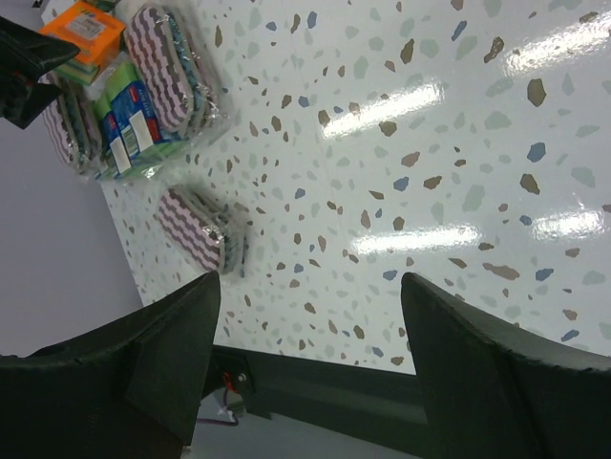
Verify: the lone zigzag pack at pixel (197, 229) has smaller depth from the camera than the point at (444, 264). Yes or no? No
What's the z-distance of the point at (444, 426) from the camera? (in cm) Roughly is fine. 10 centimeters
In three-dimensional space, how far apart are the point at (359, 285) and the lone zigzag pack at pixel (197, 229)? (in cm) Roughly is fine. 24 centimeters
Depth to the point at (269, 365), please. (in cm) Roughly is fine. 60 centimeters
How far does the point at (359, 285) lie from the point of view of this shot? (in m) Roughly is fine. 0.45 meters
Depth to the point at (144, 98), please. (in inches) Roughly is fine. 20 inches
